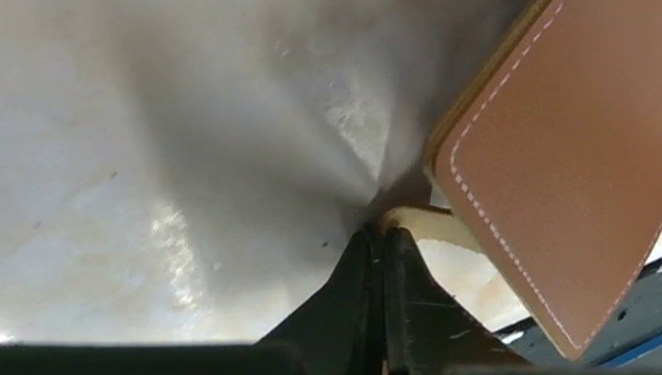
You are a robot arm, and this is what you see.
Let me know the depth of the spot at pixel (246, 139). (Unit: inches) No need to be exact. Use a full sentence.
Relative to the camera, the spot at pixel (246, 139) sits at a depth of 5 in.
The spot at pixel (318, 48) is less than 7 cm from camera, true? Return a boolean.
False
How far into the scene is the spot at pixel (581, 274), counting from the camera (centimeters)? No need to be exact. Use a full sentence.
The camera sees the spot at pixel (581, 274) at a depth of 14 cm.
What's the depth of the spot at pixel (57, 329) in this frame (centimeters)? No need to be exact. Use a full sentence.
The spot at pixel (57, 329) has a depth from the camera of 13 cm.
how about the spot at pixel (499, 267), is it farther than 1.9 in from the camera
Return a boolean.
True
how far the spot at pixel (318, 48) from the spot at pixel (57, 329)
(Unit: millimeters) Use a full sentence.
Measured in 3D, the distance from the spot at pixel (318, 48) to the spot at pixel (57, 329) is 77 mm.
